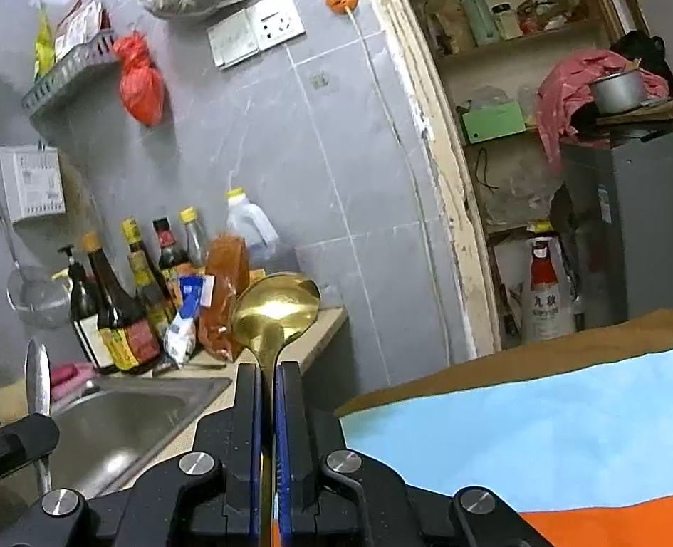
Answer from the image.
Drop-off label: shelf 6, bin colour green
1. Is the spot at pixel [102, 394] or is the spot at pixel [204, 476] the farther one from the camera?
The spot at pixel [102, 394]
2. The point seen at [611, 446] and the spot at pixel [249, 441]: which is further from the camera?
The point seen at [611, 446]
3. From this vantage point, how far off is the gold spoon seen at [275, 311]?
About 13.2 centimetres
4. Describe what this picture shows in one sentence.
A black gripper holds up a gold spoon in a tiled kitchen, with a metal sink, a group of bottles on the counter and cluttered shelves in the background.
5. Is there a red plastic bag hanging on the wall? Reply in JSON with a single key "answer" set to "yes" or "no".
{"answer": "yes"}
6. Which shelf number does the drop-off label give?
Shelf 6
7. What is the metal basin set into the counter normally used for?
It is a sink, normally used for washing dishes and food.
